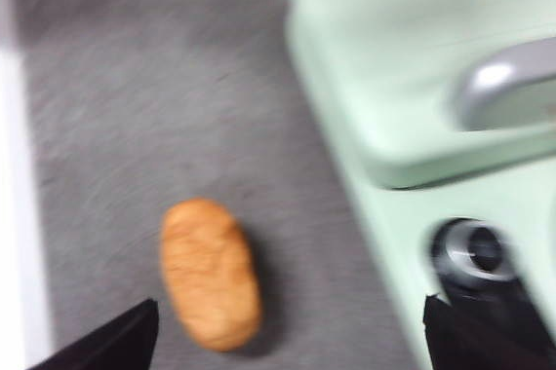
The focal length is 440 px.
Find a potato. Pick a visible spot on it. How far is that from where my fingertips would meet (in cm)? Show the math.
Where the fingertips would meet: at (294, 312), depth ≈ 12.3 cm
Potato: at (212, 288), depth ≈ 24.8 cm
Ahead = object depth - fingertip depth = 24.8 - 12.3 = 12.5 cm
Right of the fingertips ≈ -4.5 cm
Down from the fingertips ≈ 1.7 cm
Total distance = √(ahead² + right² + down²) = √(12.5² + (-4.5)² + 1.7²) = 13.4 cm
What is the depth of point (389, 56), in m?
0.270
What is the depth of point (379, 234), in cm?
25.7
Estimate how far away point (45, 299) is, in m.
0.286
